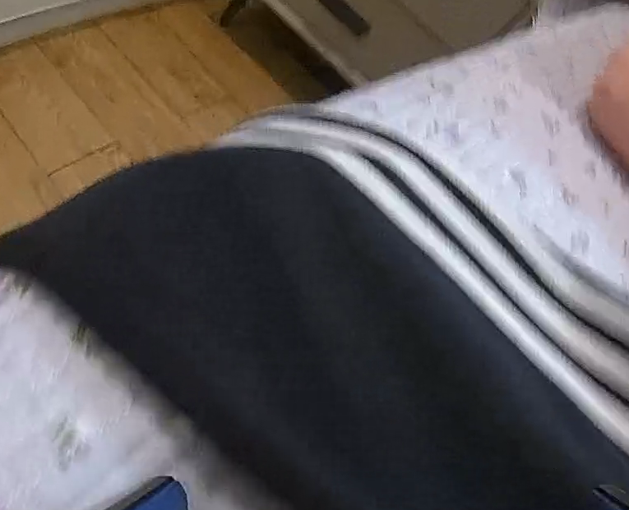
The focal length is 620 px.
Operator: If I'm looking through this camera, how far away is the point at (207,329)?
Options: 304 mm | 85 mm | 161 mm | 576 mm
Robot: 161 mm
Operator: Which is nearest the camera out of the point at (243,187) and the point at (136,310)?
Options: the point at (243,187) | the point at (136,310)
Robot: the point at (136,310)
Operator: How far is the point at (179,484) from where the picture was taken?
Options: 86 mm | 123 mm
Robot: 123 mm
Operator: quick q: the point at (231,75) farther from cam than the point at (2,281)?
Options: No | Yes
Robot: Yes
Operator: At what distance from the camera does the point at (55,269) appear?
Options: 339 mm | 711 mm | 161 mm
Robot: 161 mm
